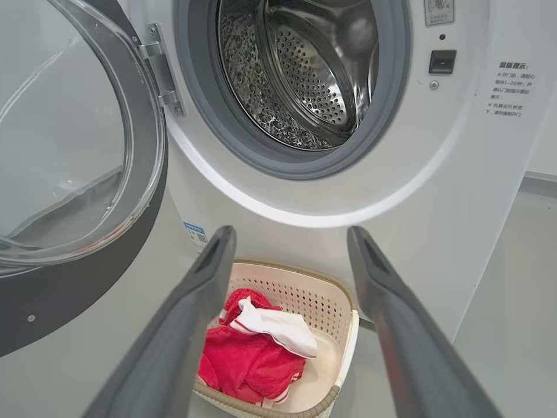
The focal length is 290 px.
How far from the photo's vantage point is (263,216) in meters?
0.481

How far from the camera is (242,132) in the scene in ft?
1.532

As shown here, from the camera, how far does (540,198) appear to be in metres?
0.768

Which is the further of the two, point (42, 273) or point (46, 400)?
point (46, 400)

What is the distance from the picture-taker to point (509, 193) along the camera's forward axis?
10.82 inches

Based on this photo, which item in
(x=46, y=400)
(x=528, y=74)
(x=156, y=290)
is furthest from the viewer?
(x=156, y=290)

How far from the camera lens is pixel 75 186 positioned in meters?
0.374

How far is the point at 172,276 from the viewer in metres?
0.683

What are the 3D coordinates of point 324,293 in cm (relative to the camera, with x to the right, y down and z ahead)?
(7.4, 13.9, 47.3)

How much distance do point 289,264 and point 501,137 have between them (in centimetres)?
36.2

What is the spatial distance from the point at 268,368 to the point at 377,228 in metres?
0.242

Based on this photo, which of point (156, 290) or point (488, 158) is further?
point (156, 290)

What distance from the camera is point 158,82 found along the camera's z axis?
0.424 m

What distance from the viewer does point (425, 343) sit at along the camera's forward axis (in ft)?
0.201

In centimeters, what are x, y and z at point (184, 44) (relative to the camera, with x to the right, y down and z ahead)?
(-13.0, -22.6, 39.0)

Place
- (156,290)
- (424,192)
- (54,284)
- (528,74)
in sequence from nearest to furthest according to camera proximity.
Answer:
1. (528,74)
2. (424,192)
3. (54,284)
4. (156,290)

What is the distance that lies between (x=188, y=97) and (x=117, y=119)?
0.358ft

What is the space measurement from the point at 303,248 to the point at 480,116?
301 millimetres

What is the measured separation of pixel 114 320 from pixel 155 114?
45.0cm

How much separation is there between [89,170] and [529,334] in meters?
0.756

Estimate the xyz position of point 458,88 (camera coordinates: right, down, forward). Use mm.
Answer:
(166, -112, 260)

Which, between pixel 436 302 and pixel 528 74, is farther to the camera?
pixel 436 302

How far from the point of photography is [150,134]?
433 mm
